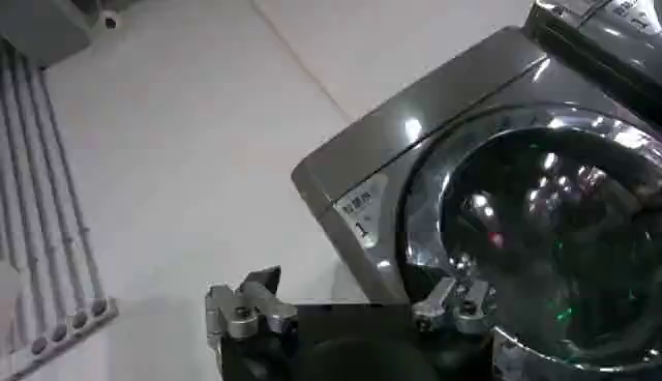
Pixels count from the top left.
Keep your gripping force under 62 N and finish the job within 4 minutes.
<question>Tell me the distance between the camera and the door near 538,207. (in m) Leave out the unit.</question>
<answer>0.681</answer>
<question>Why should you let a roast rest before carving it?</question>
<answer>Resting lets the juices settle back through the meat, so less runs out when it is cut.</answer>
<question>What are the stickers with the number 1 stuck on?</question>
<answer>Grey front-loading machines</answer>
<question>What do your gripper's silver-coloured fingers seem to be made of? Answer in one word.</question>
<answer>Metal</answer>
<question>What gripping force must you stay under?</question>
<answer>You must keep the gripping force under 62 N.</answer>
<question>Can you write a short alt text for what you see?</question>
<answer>A robot gripper reaches towards a grey front-loading machine with a round, shiny door, seen at a tilt.</answer>
